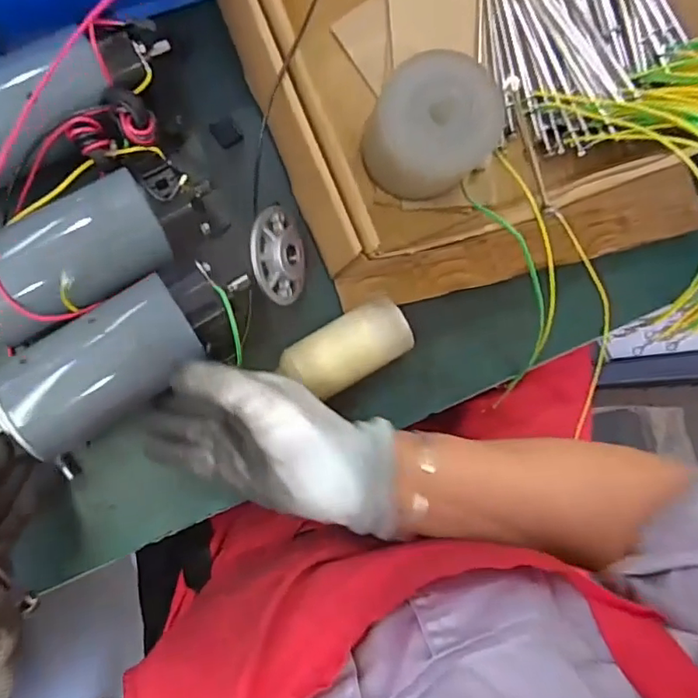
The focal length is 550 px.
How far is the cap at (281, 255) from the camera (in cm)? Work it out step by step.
Endpoints: (272, 205), (282, 306)
Physical size ~ 7.6 cm
Size in pixels = sqrt((282 - 272)**2 + (306 - 205)**2) = 101 px
Depth = focal length * physical size / size in pixels = 550 * 7.6 / 101 = 41.4 cm
